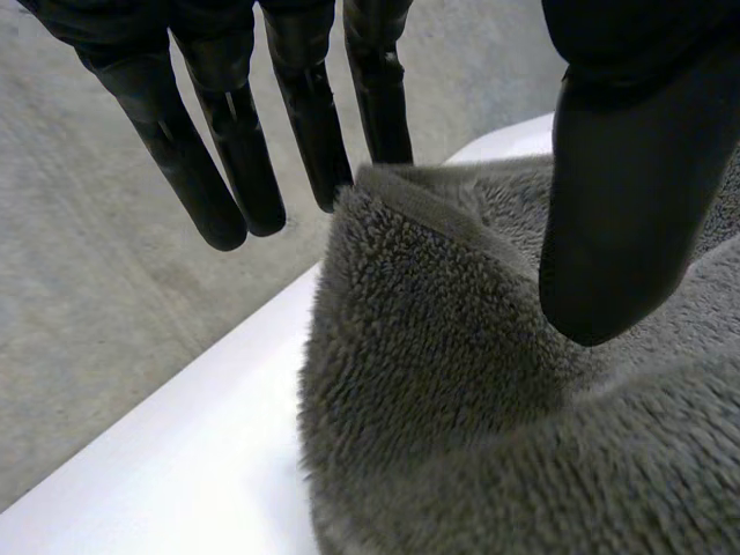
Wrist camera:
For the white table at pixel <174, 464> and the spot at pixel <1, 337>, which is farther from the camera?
It's the spot at pixel <1, 337>.

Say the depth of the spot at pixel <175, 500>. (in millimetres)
About 338 mm from the camera.

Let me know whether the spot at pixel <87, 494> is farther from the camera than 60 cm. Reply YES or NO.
NO

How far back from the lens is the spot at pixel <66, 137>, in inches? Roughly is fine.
Close to 20 in.

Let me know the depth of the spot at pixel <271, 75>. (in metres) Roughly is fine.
Maybe 0.65 m.

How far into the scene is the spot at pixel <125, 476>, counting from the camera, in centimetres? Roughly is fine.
Close to 41 cm.

